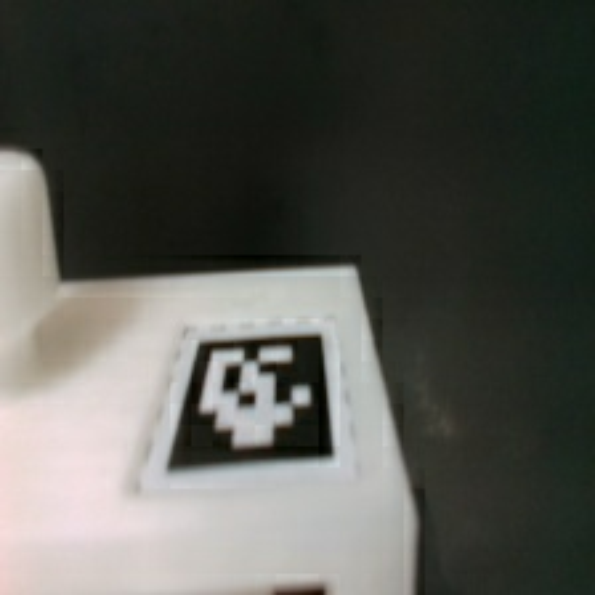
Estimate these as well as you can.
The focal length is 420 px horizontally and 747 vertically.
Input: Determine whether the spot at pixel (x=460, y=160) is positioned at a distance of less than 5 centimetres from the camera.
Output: No.
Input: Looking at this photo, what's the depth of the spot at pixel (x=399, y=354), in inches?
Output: 5.5
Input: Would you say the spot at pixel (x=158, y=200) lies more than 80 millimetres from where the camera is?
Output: Yes.
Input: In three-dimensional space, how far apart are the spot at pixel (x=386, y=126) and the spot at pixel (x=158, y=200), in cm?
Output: 7.0
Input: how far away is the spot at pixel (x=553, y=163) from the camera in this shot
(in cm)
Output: 12.7
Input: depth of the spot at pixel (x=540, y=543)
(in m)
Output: 0.158
